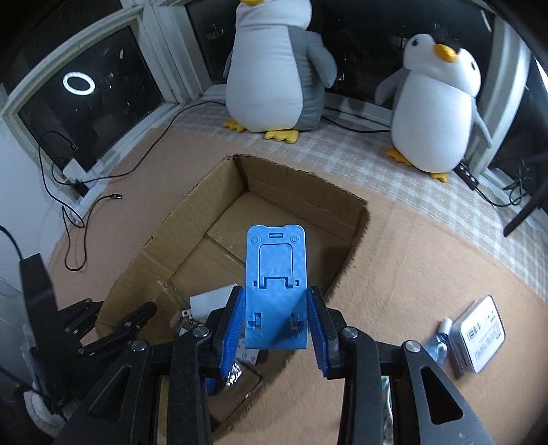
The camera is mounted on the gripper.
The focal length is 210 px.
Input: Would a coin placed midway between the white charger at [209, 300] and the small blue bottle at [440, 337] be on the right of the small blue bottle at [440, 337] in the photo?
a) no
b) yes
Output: a
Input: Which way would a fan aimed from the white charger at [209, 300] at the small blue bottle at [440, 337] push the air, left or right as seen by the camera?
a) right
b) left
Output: a
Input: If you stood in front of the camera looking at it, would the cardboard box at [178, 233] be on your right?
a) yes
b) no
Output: a
